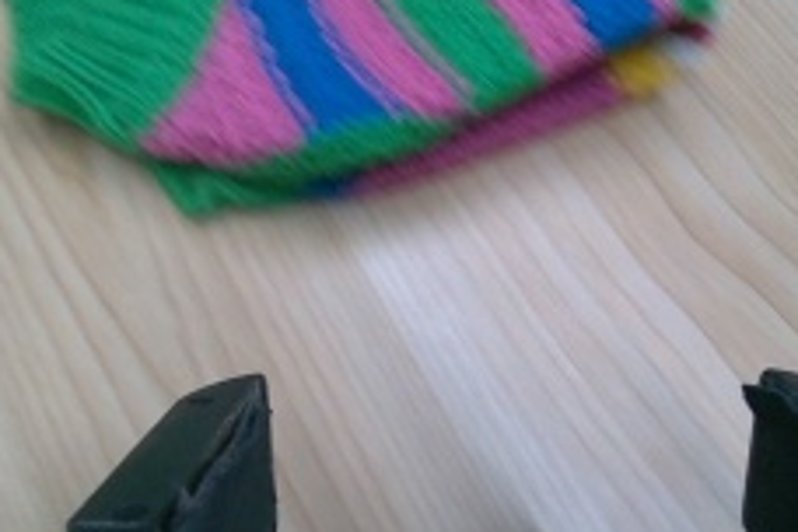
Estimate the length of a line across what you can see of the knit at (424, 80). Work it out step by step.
True span: about 13.9 cm
Opposite edges: (12, 80), (663, 80)
Span in the image = 663 - 12 = 651 px
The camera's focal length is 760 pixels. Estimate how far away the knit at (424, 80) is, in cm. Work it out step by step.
Distance from the camera = focal length * true span / span in the image = 760 * 13.9 / 651 = 16.2 cm
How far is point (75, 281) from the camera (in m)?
0.135
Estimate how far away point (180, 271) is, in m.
0.139
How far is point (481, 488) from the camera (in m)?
0.137
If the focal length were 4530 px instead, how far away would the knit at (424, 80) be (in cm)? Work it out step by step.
Distance from the camera = focal length * true span / span in the image = 4530 * 13.9 / 651 = 96.7 cm
